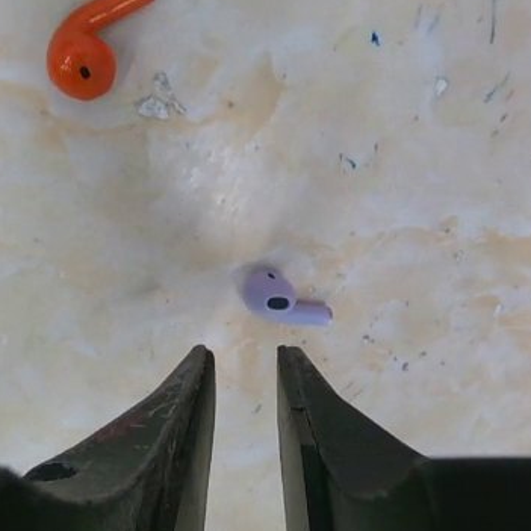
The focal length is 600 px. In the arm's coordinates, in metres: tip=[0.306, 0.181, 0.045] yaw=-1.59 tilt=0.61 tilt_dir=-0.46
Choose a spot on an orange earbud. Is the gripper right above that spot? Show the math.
Orange earbud: pixel (83, 65)
Going straight down, the gripper lands at: (218, 311)
Offset right in the image ≈ -0.033 m
Offset up in the image ≈ 0.069 m
Image right, in the arm's axes = (cos(yaw), sin(yaw)) = (cos(-1.59), sin(-1.59)) = (-0.019, -1.000)
Image up, in the arm's axes = (-sin(yaw), cos(yaw)) = (1.000, -0.019)
Move = offset right * image right + offset up * image up = -0.033 * (-0.019, -1.000) + 0.069 * (1.000, -0.019) = (0.070, 0.032) m
Goal = tip + move = (0.306, 0.181) + (0.070, 0.032) = (0.376, 0.213) m
Length of the move = sqrt(0.070^2 + 0.032^2) = 0.077 m
Lined up (within 0.02 m)? 0.077 >= 0.02, so no
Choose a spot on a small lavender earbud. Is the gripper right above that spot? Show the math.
Small lavender earbud: pixel (268, 292)
Going straight down, the gripper lands at: (218, 311)
Offset right in the image ≈ 0.012 m
Offset up in the image ≈ 0.009 m
Image right, in the arm's axes = (cos(yaw), sin(yaw)) = (cos(-1.59), sin(-1.59)) = (-0.019, -1.000)
Image up, in the arm's axes = (-sin(yaw), cos(yaw)) = (1.000, -0.019)
Move = offset right * image right + offset up * image up = 0.012 * (-0.019, -1.000) + 0.009 * (1.000, -0.019) = (0.009, -0.012) m
Goal = tip + move = (0.306, 0.181) + (0.009, -0.012) = (0.315, 0.169) m
Length of the move = sqrt(0.009^2 + (-0.012)^2) = 0.015 m
Lined up (within 0.02 m)? 0.015 < 0.02, so yes
